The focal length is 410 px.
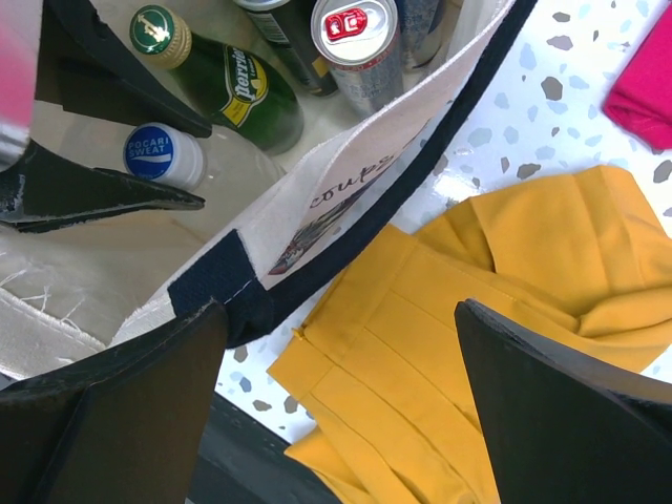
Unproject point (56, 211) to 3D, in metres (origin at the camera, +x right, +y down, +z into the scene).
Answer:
(-0.087, -0.014, 0.123)

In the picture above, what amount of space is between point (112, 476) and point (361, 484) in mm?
330

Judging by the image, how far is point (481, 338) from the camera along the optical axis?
0.124 metres

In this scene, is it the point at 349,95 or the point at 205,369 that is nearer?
the point at 205,369

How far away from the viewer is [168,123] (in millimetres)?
191

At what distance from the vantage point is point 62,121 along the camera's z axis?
246mm

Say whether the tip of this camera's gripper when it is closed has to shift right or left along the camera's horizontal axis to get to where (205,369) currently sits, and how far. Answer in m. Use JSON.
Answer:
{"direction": "left", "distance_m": 0.040}

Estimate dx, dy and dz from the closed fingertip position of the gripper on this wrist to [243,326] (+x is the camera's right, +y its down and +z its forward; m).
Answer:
(-0.037, 0.008, 0.007)

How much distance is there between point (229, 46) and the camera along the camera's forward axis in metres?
0.260

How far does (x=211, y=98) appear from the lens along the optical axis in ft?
0.852

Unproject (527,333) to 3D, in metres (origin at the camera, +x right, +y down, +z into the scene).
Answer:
(0.048, 0.019, 0.107)

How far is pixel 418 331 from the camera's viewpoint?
32.7 centimetres

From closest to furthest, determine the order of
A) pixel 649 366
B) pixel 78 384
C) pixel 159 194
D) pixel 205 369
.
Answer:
pixel 78 384
pixel 205 369
pixel 159 194
pixel 649 366

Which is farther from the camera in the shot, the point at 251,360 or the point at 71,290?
the point at 251,360

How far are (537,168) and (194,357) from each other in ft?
1.086

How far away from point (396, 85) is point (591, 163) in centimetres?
18.0

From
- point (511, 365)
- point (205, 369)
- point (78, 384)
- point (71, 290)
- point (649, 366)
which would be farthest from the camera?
point (649, 366)

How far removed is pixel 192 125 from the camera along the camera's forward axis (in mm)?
197

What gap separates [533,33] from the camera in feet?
1.134

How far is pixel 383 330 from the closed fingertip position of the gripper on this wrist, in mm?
190

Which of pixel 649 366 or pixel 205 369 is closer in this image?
pixel 205 369

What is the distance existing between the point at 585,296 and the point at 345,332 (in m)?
0.189

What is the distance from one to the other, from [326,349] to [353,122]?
0.667 feet

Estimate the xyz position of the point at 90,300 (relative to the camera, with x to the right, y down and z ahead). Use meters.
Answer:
(-0.128, 0.021, 0.206)

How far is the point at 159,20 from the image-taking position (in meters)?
0.206

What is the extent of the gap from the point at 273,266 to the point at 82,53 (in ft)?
0.311

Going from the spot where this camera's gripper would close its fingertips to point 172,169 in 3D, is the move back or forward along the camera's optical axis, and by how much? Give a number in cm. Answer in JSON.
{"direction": "forward", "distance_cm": 3.7}
